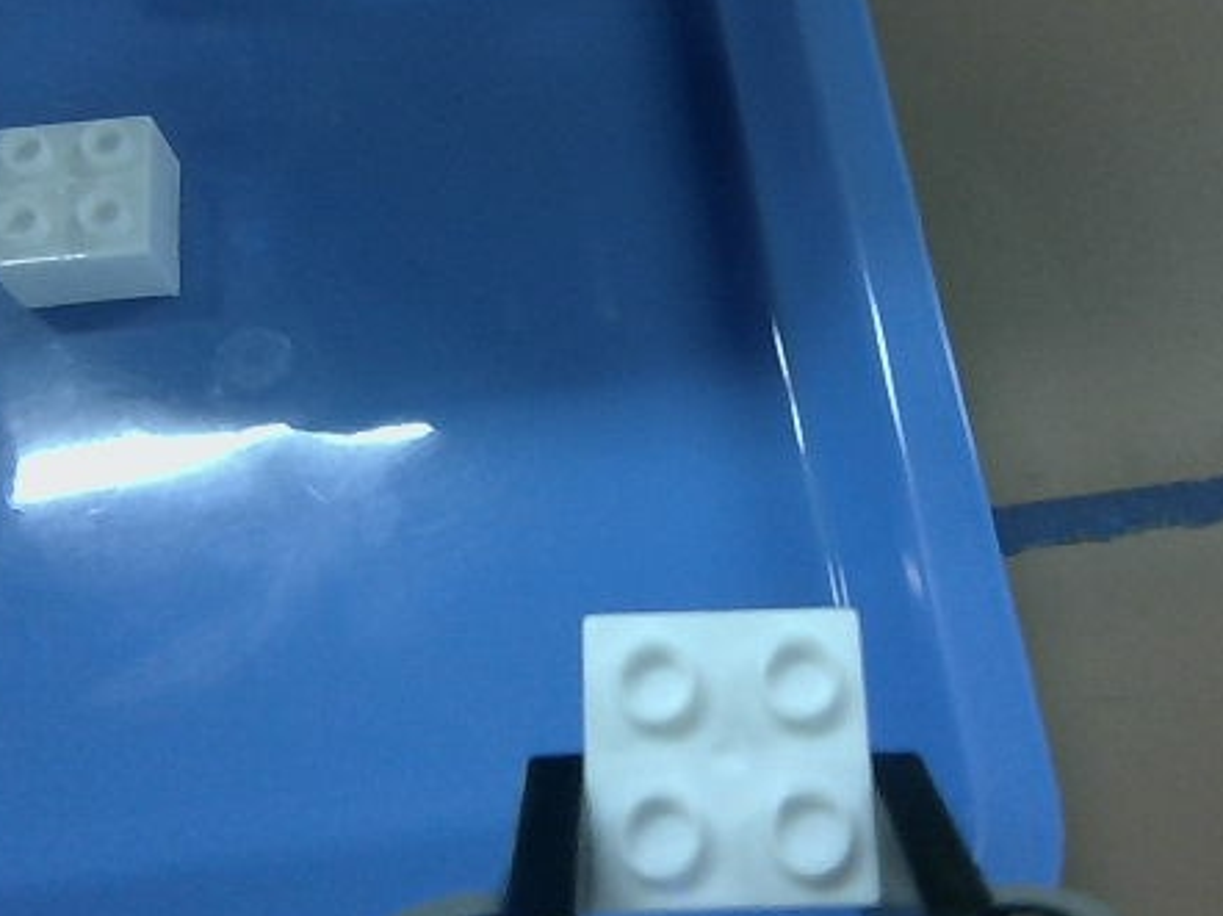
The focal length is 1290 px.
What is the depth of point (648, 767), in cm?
14.2
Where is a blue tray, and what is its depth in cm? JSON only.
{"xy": [159, 618], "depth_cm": 24.4}
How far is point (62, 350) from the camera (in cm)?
26.4
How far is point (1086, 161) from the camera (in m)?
0.287
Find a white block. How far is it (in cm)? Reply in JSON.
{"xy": [729, 779], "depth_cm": 14.1}
